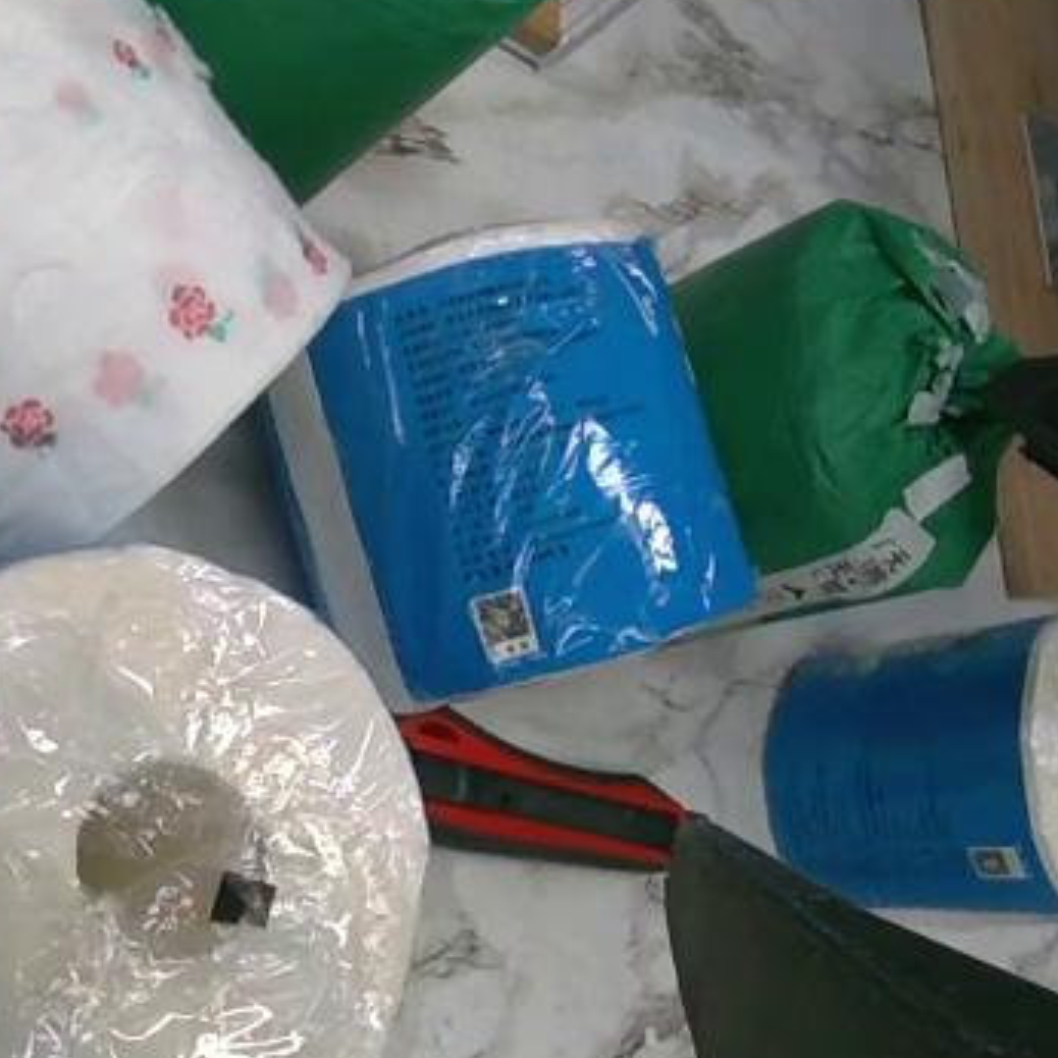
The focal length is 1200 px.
If you flipped this picture across its horizontal axis, on which side of the green-wrapped paper towel roll near 845,350 would the blue roll near 506,487 be: right or left?
left

To start with the rightmost of the two items in the image, which should the arm pick up, the blue roll near 506,487 or the green-wrapped paper towel roll near 845,350?
the green-wrapped paper towel roll

